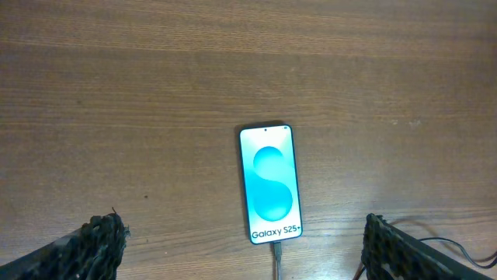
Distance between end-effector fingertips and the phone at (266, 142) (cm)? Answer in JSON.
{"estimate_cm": 25.5}
